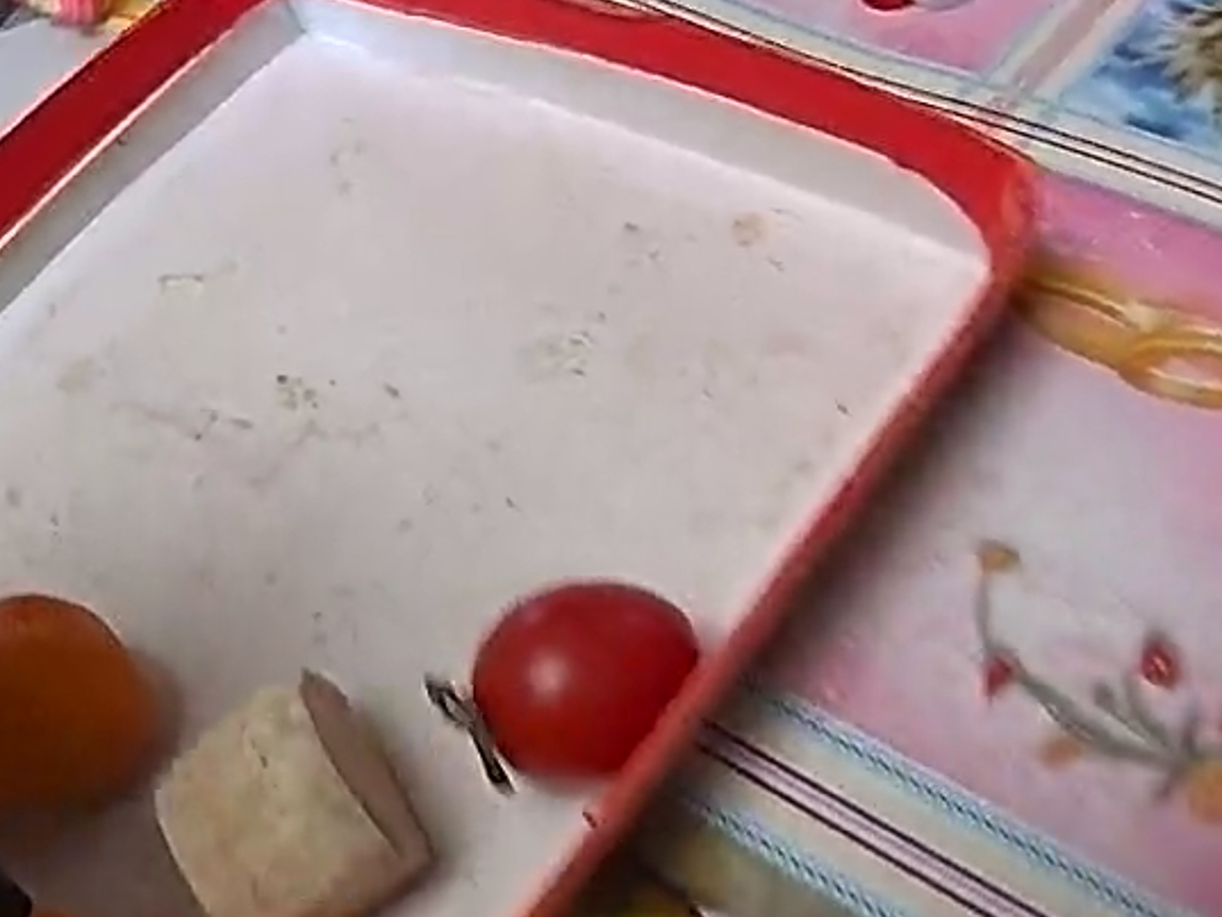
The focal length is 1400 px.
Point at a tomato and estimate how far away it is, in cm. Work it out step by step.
Location: (588, 663)
Edges: (506, 761), (642, 590)
Span in pixels = √((642 − 506)² + (761 − 590)²) = 218 px
Actual span ≈ 3.0 cm
Depth = focal length × actual span ÷ span in pixels = 1400 × 3.0 ÷ 218 = 19.3 cm
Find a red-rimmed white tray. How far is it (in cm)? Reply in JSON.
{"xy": [397, 294], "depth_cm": 26.6}
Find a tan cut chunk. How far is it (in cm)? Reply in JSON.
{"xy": [296, 829], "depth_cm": 17.7}
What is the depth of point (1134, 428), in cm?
22.8
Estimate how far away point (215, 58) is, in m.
0.304
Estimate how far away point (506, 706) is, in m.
0.191
